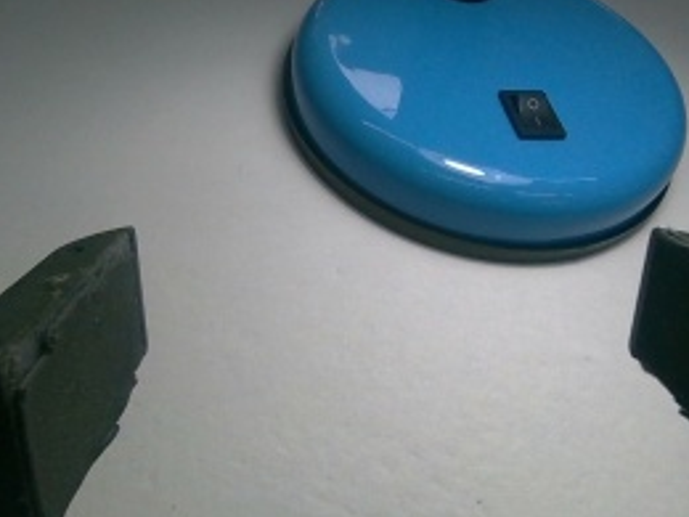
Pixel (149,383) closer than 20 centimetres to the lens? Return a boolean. true
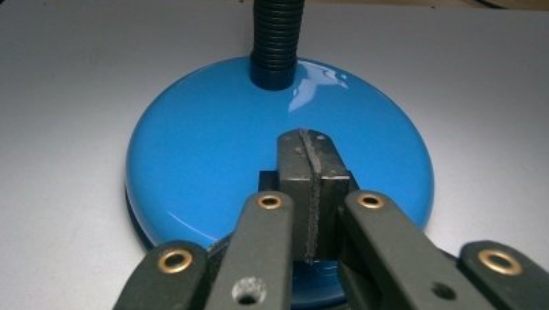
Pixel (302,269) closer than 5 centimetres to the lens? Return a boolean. false
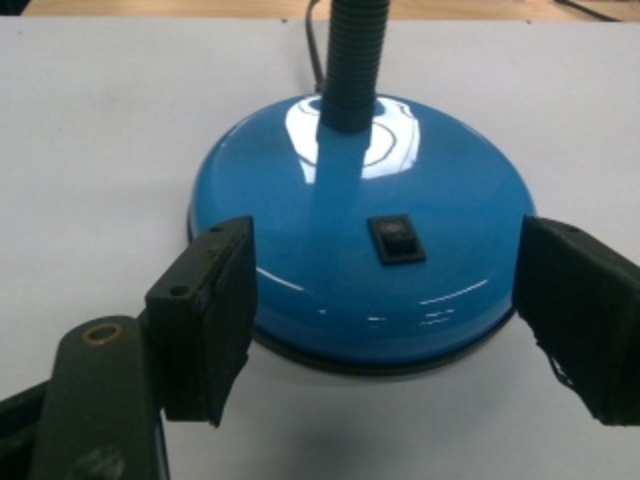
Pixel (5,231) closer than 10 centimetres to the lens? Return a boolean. false
